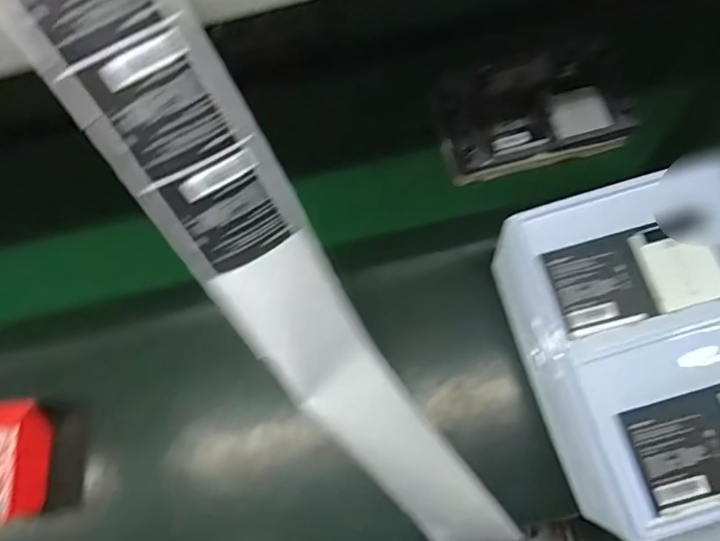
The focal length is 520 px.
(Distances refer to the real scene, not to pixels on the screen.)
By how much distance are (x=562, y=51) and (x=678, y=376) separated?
510mm

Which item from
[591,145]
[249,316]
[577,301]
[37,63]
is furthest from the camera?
[591,145]

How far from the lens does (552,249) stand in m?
0.52

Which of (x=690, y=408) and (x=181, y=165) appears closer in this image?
(x=181, y=165)

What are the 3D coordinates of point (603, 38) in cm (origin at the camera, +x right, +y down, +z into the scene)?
(35.6, -33.8, 73.9)

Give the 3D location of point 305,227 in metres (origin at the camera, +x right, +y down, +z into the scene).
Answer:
(-0.042, -0.034, 0.411)

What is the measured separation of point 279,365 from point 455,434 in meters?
0.29

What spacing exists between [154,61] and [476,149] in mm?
488

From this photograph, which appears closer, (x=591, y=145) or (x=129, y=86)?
(x=129, y=86)

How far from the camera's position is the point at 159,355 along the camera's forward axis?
703 mm

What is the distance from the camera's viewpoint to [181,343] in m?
0.70

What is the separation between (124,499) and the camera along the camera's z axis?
68.7 centimetres

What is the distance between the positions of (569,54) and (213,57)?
597mm

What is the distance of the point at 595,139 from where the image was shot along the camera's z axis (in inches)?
27.07

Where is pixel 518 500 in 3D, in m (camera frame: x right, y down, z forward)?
(0.190, 0.275, 0.614)

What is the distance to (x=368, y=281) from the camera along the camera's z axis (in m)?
0.71

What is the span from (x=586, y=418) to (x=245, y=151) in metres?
0.38

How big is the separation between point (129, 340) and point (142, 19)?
0.50 meters

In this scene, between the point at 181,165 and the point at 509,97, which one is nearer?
the point at 181,165

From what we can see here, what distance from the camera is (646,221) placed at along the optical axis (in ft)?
1.67

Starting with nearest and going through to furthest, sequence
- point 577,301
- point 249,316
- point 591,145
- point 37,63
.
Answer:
point 37,63 → point 249,316 → point 577,301 → point 591,145

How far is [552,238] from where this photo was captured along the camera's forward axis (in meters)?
0.52

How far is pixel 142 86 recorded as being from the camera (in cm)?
33.6
